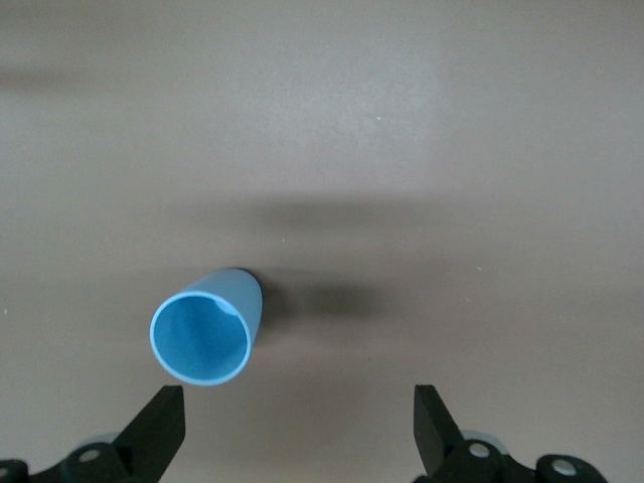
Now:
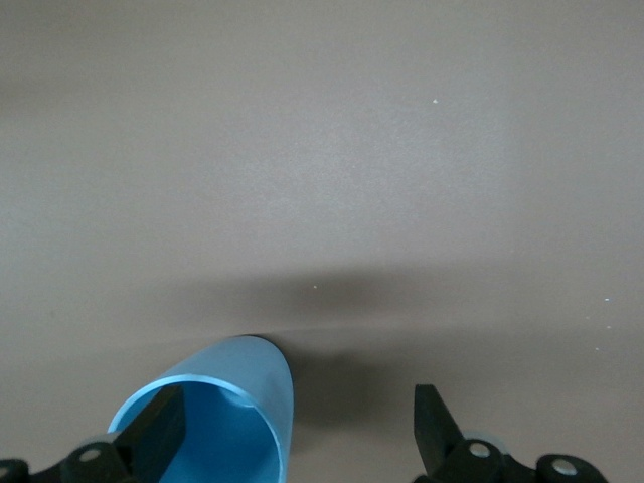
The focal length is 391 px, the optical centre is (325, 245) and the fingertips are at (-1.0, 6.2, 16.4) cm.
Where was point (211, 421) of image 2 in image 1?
[210, 318]
